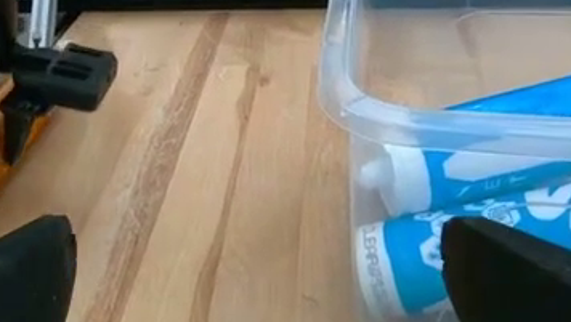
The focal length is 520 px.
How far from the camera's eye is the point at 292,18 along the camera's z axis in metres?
0.544

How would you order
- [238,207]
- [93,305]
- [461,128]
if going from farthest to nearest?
1. [238,207]
2. [93,305]
3. [461,128]

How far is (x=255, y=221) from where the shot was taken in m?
0.333

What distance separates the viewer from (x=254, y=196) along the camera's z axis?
13.80 inches

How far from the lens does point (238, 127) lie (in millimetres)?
407

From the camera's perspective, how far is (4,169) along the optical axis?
0.348 m

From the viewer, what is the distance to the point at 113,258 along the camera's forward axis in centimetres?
31.0

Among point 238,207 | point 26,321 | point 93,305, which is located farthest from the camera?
point 238,207

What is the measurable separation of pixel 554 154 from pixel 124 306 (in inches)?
8.75

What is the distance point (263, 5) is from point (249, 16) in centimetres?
2.4

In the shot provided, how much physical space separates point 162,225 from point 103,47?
26.9 centimetres

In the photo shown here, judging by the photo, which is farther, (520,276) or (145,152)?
(145,152)

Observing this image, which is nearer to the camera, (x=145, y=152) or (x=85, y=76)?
(x=85, y=76)

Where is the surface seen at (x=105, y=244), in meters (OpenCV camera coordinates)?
(-0.115, 0.053, 0.319)

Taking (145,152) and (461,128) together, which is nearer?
(461,128)

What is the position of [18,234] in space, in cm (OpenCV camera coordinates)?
(-4.6, 1.3, 8.4)

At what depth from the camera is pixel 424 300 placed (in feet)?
0.812

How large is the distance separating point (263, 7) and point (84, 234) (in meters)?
0.340

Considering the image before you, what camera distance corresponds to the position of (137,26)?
548 mm

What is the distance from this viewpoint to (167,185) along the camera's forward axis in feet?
1.178

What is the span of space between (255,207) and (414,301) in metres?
0.127

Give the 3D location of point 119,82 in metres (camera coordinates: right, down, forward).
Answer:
(-0.154, -0.072, 0.461)

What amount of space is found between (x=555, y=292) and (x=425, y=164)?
0.170 meters
